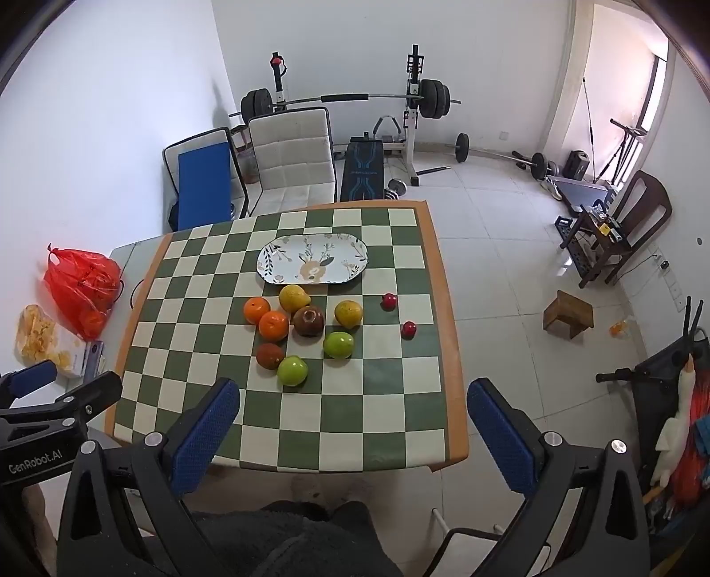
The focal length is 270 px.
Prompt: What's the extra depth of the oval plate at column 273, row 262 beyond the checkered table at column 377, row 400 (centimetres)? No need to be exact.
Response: 18

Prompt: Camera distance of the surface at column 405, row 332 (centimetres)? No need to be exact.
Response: 56

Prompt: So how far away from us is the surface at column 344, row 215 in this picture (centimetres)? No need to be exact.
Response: 77

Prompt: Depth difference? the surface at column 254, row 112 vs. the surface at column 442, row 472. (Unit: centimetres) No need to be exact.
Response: 51

